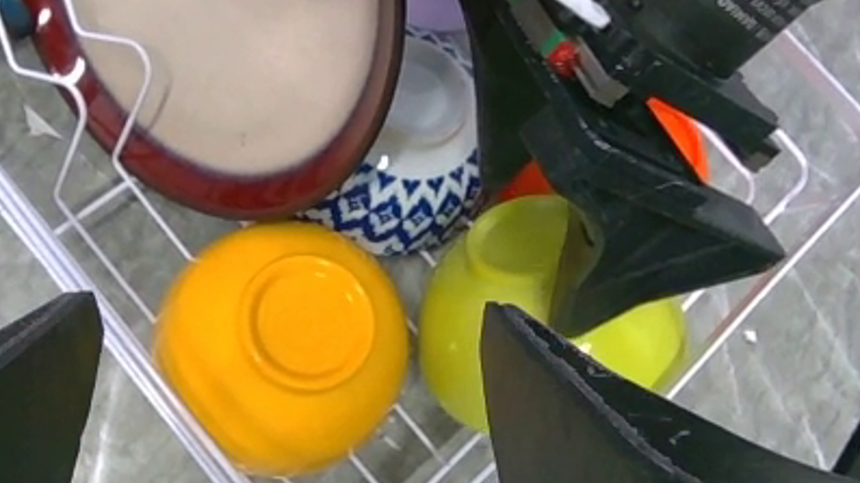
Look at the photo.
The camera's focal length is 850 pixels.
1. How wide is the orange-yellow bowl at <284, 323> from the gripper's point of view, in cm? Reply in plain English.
The orange-yellow bowl at <284, 323> has a width of 9.4 centimetres.
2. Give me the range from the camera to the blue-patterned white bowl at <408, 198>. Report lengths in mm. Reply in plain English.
Seen from the camera, the blue-patterned white bowl at <408, 198> lies at a depth of 370 millimetres.
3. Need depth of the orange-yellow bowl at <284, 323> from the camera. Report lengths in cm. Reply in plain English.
The orange-yellow bowl at <284, 323> appears at a camera distance of 32.3 centimetres.
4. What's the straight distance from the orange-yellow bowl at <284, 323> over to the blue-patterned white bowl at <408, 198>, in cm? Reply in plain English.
The 3D distance between the orange-yellow bowl at <284, 323> and the blue-patterned white bowl at <408, 198> comes to 8.5 centimetres.
